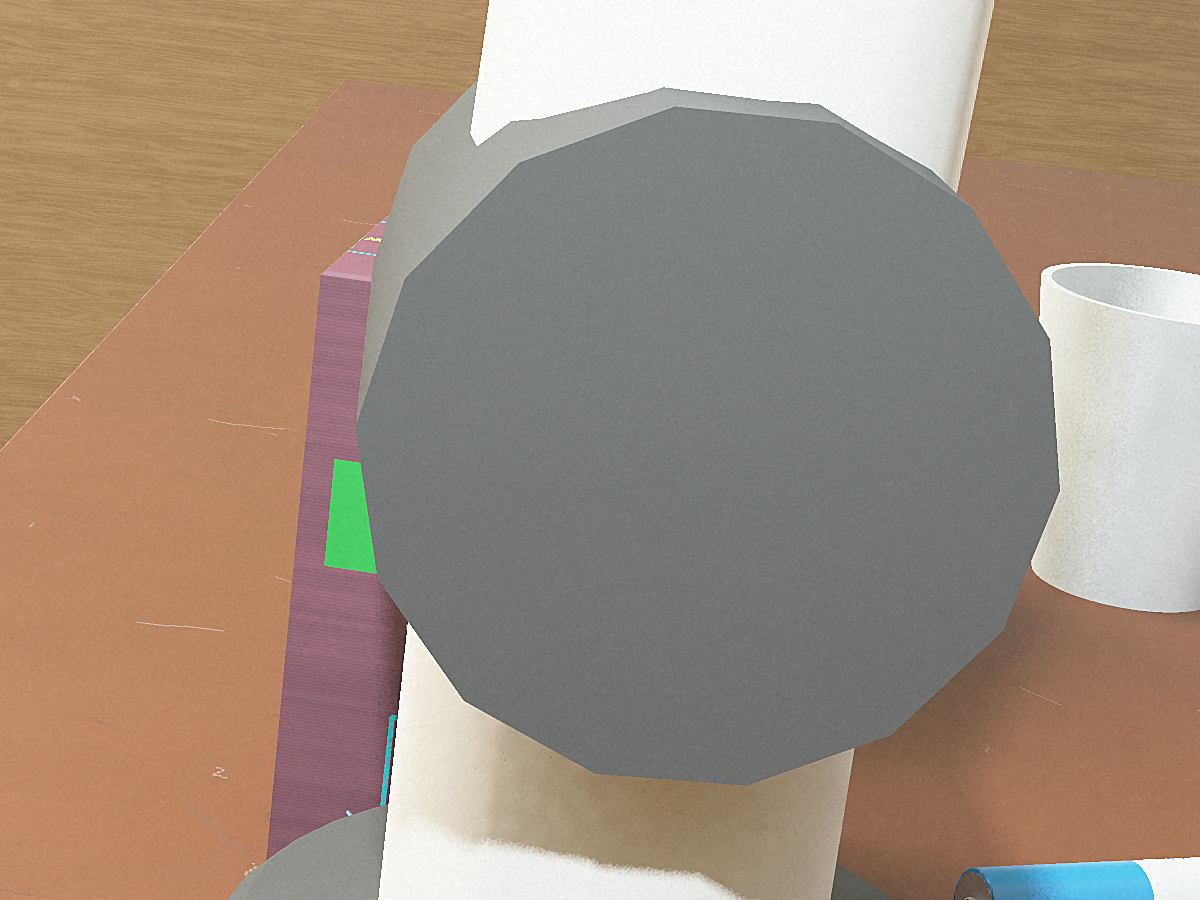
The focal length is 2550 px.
[INFO] the point at 1066,399 depth value: 29.6 inches
[INFO] depth to the point at 1030,297: 47.2 inches
[INFO] closer: the point at 1021,9 or the point at 693,726: The point at 693,726
[INFO] lens-to-point at 281,648 distance: 25.4 inches
[INFO] the point at 1111,460 camera distance: 29.3 inches
[INFO] lens-to-point at 455,676 distance: 14.2 inches
[INFO] Distance (the point at 1030,297, the point at 1111,460): 18.2 inches
